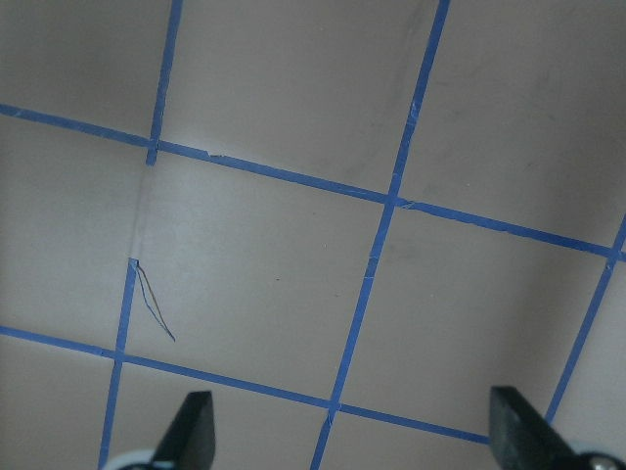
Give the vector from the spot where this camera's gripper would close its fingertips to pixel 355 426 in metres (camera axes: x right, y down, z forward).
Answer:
(0.034, 0.160, 0.358)

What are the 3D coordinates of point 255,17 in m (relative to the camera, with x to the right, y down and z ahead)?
(-0.056, -0.206, 0.429)

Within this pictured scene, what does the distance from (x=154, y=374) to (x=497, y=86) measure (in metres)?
0.471

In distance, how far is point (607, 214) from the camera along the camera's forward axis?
45.9 centimetres

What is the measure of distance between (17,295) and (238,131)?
30.5 centimetres

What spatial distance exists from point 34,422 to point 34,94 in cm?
37.2

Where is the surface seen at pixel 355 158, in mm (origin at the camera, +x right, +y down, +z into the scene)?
(40, -77, 454)

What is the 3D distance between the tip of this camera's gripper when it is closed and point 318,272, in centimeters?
32.1

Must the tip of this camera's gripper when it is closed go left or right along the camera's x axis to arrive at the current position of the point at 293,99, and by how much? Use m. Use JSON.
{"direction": "left", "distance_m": 0.032}

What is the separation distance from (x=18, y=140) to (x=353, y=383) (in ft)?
1.428

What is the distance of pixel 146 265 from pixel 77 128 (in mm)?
154

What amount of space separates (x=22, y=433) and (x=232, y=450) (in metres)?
0.249

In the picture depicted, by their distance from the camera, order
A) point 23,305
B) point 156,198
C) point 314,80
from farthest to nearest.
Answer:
point 23,305, point 156,198, point 314,80

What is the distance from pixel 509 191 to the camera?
0.457 metres

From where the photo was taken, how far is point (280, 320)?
19.44 inches

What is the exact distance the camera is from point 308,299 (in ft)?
1.599

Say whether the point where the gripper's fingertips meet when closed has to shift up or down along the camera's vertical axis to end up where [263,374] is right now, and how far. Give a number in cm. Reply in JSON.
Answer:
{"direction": "down", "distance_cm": 9.8}

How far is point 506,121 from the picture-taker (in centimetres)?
44.2

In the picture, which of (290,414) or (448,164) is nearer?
(448,164)

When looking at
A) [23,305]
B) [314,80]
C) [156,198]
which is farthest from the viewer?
[23,305]

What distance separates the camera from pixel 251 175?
46.1 cm

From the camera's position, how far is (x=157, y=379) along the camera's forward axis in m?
0.513

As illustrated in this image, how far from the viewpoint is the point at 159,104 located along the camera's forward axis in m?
0.449

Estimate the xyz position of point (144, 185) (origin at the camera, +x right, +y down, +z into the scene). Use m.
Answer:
(-0.175, -0.051, 0.467)

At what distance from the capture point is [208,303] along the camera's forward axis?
0.492m

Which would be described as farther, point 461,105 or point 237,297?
point 237,297

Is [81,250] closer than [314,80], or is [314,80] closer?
[314,80]
